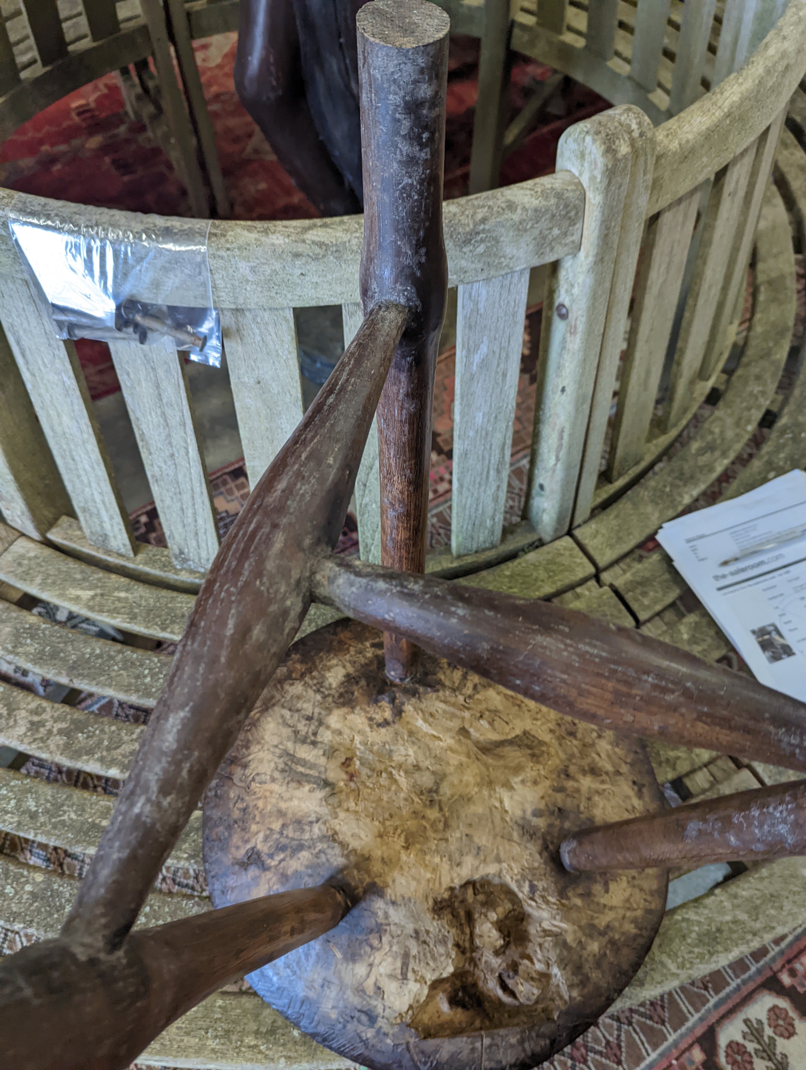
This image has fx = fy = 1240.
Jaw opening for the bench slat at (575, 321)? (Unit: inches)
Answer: 2.4 in or so.
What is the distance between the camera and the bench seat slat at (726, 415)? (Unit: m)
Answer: The bench seat slat at (726, 415) sits about 1.490 m away.
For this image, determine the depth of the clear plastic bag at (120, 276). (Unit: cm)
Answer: Approximately 108.0 cm.
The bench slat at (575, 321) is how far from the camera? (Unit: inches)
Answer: I'd say 47.2 in.
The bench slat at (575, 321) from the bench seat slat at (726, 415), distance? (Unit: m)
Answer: Looks like 0.370 m.
